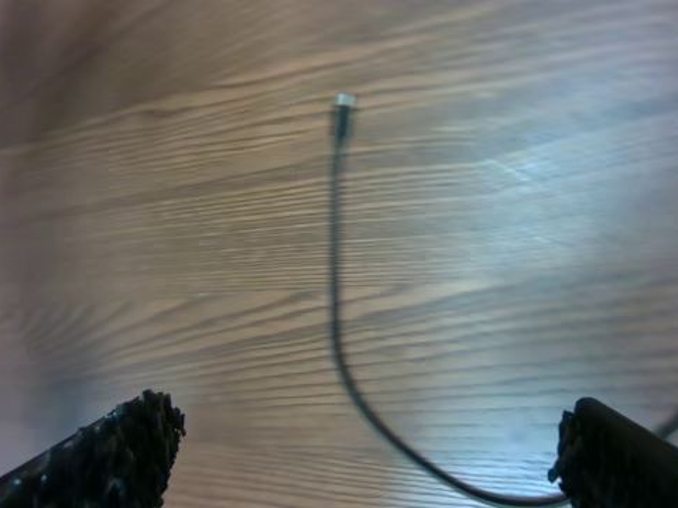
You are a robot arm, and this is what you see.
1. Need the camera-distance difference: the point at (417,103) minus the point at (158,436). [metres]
~0.191 metres
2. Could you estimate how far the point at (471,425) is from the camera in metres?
~0.278 metres
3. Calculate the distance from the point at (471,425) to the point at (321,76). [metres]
~0.248 metres
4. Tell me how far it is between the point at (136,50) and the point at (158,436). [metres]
~0.385 metres
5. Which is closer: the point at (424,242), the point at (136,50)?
The point at (424,242)
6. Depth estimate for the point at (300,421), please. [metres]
~0.337 metres
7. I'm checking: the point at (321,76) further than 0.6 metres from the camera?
No
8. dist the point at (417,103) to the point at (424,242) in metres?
~0.086 metres
